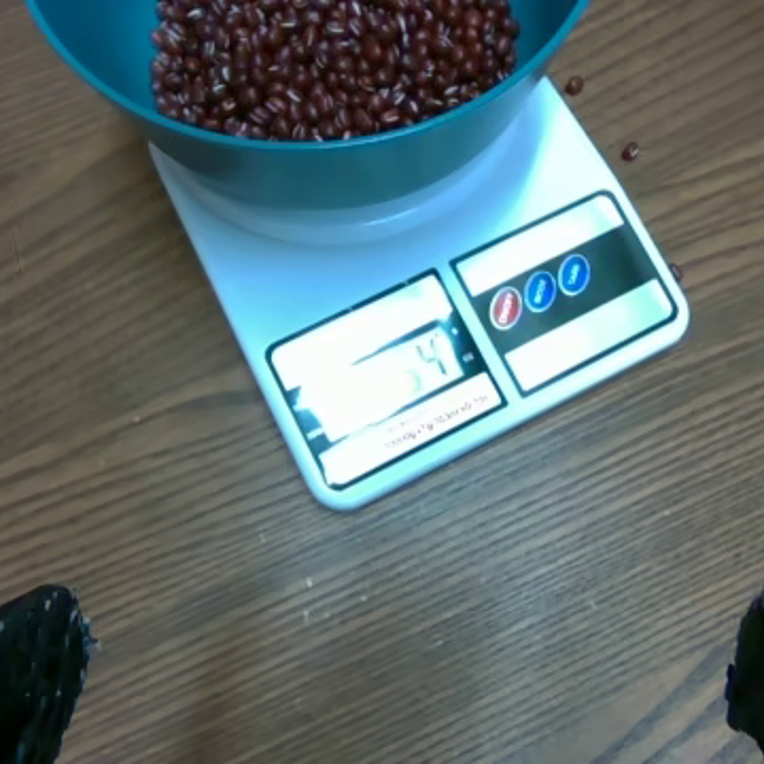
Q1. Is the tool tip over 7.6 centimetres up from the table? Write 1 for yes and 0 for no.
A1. 1

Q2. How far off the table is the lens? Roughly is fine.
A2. 25 centimetres

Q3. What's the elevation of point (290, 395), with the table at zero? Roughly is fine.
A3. 2 centimetres

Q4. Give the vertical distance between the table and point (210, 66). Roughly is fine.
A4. 6 centimetres

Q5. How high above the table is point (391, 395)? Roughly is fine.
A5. 2 centimetres

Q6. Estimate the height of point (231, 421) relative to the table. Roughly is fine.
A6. 0 centimetres

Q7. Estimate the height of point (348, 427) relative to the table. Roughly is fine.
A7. 2 centimetres

